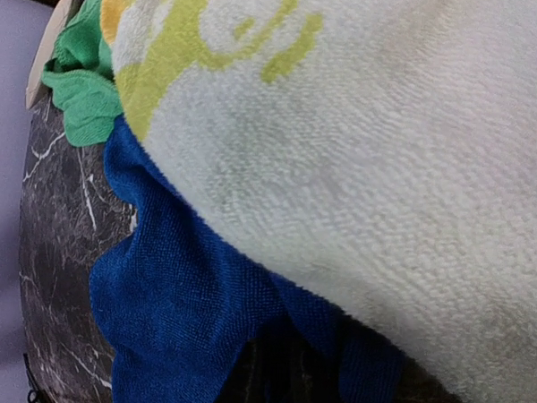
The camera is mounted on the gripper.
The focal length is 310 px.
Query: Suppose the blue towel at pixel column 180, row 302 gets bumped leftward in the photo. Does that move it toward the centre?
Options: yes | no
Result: no
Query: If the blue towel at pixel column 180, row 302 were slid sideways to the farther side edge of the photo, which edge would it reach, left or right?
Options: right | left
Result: right
